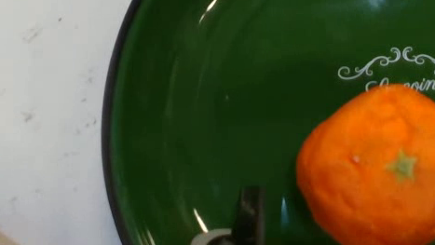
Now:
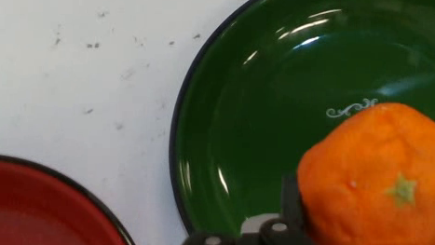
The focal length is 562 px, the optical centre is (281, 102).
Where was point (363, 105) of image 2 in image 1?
[391, 59]
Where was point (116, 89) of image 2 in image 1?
[18, 60]
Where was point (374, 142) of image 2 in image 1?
moved
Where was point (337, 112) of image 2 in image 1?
[353, 71]
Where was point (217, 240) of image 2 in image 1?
on the gripper
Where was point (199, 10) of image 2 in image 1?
out of view
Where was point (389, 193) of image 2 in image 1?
moved
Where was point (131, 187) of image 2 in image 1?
[54, 209]
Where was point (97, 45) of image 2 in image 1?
out of view
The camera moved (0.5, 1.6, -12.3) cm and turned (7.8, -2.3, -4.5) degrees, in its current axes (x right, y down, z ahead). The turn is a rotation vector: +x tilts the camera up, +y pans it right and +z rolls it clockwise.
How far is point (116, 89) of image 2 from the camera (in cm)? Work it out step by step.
Match in image 1: (18, 60)
Lens distortion: small
With the camera's turn undone = (18, 60) rotated by (-7.8, 2.3, 4.5) degrees = (47, 117)
Disparity in x = 47 - 116 = -69 px
Pixels from centre = 47 - 281 = -234 px
Depth = (focal length * move right - pixels from centre * move ahead) / disparity = (562 * 0.5 - (-234) * (-12.3)) / (-69) = (281 - 2878.2) / (-69) = -2597.2 / (-69) = 37.6 cm
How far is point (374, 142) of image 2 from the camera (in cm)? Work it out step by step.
Match in image 1: it moved, so can't triangulate
Depth by eye ~ 16.8 cm
